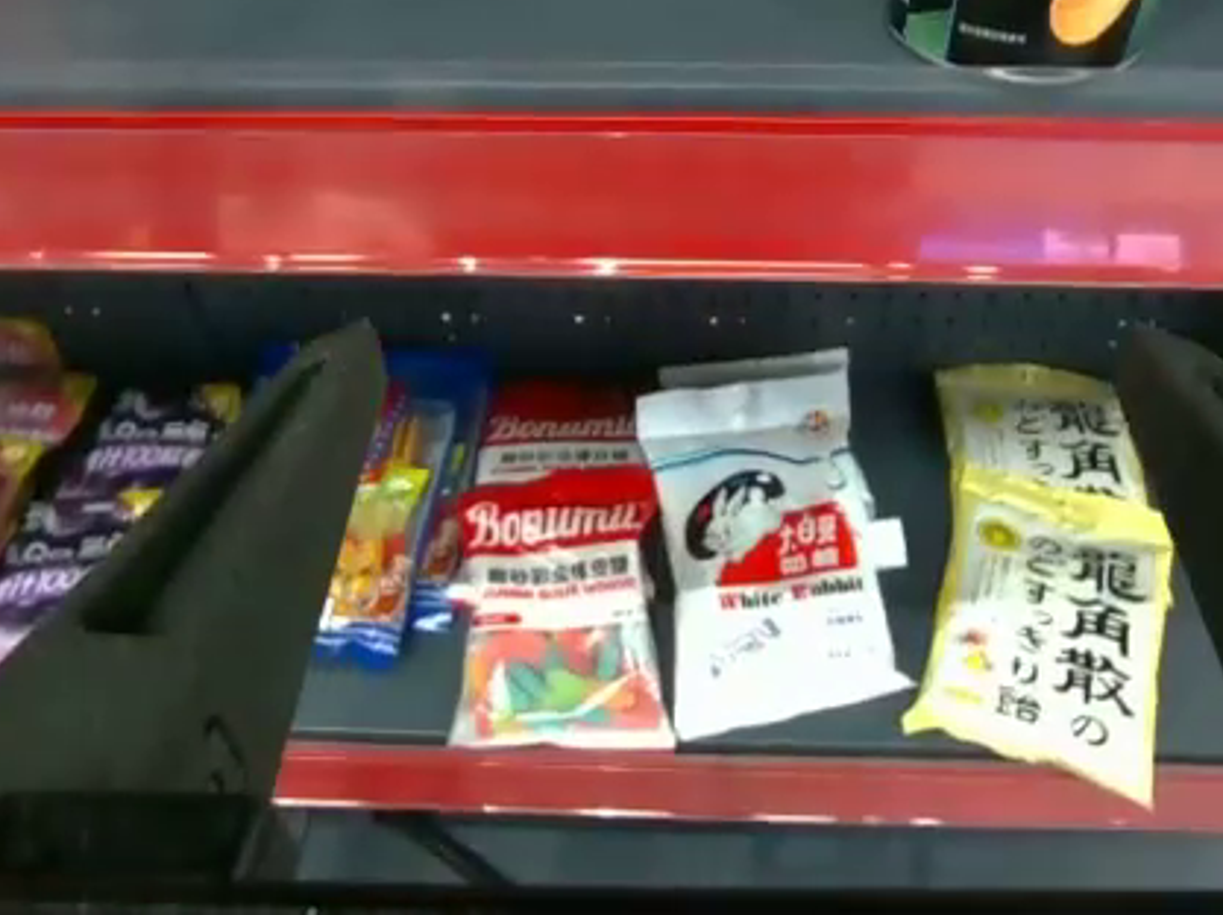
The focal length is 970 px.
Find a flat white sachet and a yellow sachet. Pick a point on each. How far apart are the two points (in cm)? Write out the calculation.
Flat white sachet: at (761, 579), depth ≈ 57.0 cm
Yellow sachet: at (1060, 590), depth ≈ 57.7 cm
Offset in the image plane ≈ 18.0 cm
Depth offset = 57.7 − 57.0 = 0.7 cm
Straight-line distance = √(offset in the image plane² + depth offset²) = √(18.0² + 0.7²) = 18.0 cm
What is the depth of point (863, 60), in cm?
23.8
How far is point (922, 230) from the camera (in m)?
0.236
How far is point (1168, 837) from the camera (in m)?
0.864
